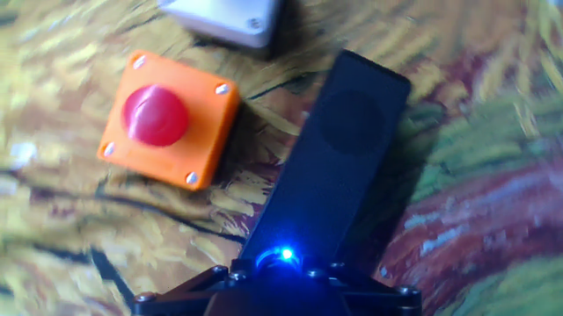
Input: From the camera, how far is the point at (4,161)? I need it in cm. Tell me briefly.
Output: It's about 32.3 cm away.
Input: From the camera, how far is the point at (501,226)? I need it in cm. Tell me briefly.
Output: It's about 31.1 cm away.
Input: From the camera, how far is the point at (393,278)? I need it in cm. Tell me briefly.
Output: It's about 31.2 cm away.
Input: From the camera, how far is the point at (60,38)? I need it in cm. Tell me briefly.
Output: It's about 32.8 cm away.
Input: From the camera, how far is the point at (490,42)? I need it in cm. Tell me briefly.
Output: It's about 31.8 cm away.
